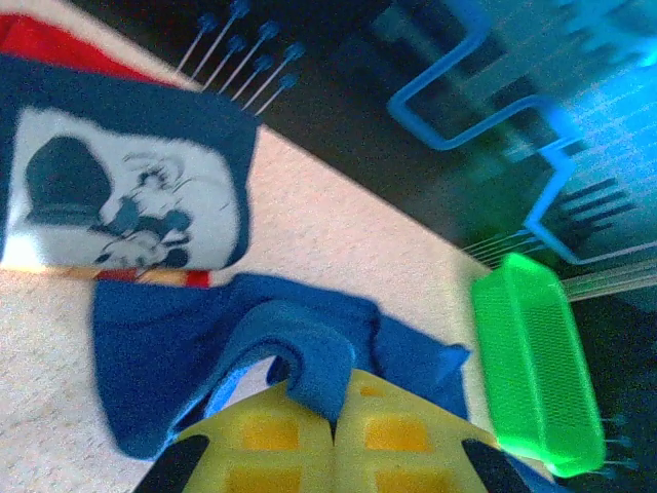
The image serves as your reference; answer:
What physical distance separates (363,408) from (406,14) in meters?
0.444

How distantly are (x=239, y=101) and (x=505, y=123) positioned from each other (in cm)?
35.5

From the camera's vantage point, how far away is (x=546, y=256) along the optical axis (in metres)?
0.816

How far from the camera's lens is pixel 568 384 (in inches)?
31.69

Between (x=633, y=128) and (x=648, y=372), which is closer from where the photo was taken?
(x=633, y=128)

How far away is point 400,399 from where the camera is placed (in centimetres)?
7.5

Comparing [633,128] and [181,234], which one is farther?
[633,128]

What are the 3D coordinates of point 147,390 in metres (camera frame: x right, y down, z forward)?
(-0.158, 0.126, 0.345)

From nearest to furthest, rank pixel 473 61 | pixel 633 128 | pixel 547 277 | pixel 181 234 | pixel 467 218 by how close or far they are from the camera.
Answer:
pixel 181 234, pixel 473 61, pixel 633 128, pixel 467 218, pixel 547 277

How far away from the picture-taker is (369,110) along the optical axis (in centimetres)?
52.7

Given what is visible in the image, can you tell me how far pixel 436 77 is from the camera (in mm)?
478

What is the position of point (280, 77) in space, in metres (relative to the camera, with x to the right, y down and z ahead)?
(-0.059, -0.208, 0.493)

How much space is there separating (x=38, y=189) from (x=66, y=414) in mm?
177

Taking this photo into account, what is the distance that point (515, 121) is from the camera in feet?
1.724

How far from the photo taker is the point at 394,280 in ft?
2.118

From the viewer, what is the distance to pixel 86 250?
1.028 ft

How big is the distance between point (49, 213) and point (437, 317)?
58.3 cm

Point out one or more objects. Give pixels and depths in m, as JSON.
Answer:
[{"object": "folded navy mouse tee", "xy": [123, 185], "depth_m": 0.328}, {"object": "red tee", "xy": [50, 41], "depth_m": 0.363}]
